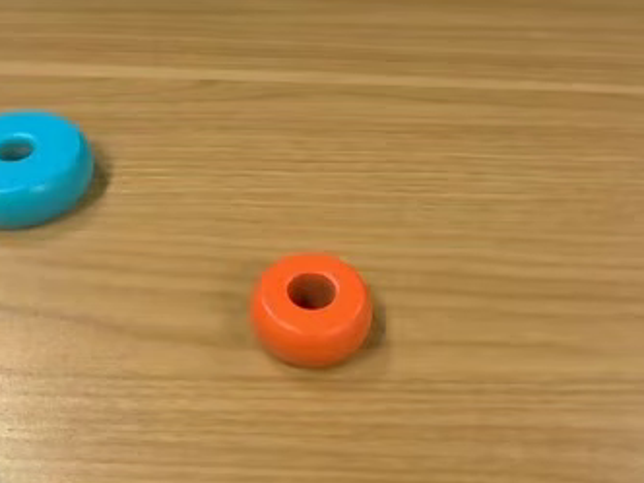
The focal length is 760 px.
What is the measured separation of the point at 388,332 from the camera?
0.29m

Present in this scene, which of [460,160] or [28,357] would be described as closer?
[28,357]

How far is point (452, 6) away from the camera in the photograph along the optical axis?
1.571 feet

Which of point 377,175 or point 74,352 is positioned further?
point 377,175

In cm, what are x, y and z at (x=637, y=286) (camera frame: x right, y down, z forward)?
(12.9, 1.8, 31.2)

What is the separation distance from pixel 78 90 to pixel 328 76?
134 mm

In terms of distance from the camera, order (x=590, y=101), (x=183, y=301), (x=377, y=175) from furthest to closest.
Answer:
(x=590, y=101), (x=377, y=175), (x=183, y=301)

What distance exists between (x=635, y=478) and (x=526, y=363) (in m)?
0.05

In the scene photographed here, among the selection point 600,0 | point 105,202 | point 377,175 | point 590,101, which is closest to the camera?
point 105,202

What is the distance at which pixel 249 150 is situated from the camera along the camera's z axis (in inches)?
14.10

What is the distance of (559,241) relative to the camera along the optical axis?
0.33 metres

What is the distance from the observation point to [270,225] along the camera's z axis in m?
0.32

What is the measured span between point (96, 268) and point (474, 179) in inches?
6.87

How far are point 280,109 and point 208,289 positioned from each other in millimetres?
126

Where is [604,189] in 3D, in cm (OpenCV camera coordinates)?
(13.3, -2.5, 35.4)

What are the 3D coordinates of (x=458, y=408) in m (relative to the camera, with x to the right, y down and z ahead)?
(0.047, 0.057, 0.265)

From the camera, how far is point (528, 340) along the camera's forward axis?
288 millimetres

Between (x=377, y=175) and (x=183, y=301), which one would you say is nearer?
(x=183, y=301)

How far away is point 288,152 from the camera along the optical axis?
0.36 metres

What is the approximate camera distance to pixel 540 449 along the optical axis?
0.840 ft

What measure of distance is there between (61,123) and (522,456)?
233 millimetres

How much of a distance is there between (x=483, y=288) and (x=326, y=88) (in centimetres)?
15.3

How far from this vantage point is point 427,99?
1.308 ft
